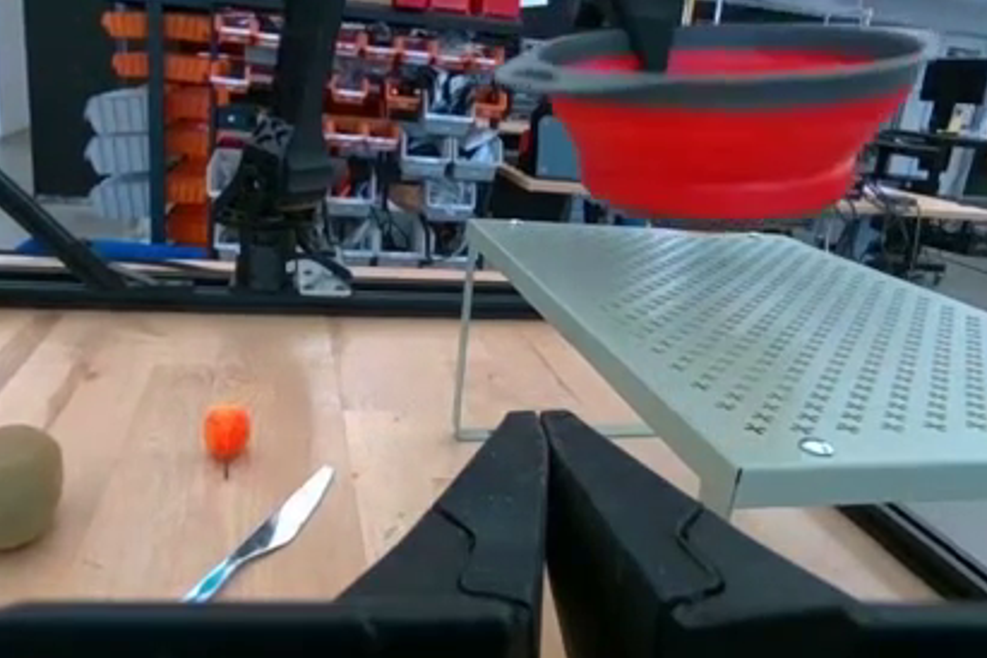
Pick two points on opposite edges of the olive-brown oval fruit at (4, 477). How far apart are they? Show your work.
Actual span ≈ 6.1 cm
Endpoints: (4, 426), (4, 548)
Span in the image = 548 − 426 = 122 px
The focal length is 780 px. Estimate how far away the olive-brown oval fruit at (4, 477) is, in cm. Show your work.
Depth = focal length × actual span ÷ span in the image = 780 × 6.1 ÷ 122 = 39.0 cm
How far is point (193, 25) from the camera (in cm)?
255.4
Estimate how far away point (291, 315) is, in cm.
74.7
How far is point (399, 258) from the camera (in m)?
2.450
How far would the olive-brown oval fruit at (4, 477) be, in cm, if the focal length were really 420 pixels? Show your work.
Depth = focal length × actual span ÷ span in the image = 420 × 6.1 ÷ 122 = 21.0 cm
